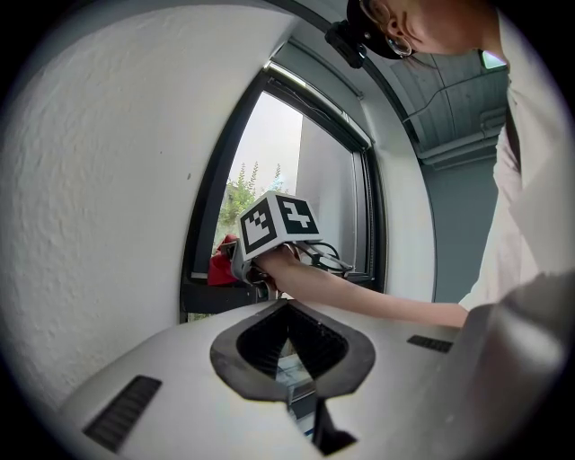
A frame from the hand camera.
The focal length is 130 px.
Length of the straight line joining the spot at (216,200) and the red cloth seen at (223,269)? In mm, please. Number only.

134

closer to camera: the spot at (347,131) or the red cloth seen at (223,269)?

red cloth seen at (223,269)

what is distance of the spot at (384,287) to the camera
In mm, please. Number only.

533

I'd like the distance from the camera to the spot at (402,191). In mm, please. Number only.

545

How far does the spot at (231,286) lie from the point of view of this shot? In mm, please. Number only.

258

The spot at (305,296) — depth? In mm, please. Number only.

146

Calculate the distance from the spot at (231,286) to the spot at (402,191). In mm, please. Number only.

816

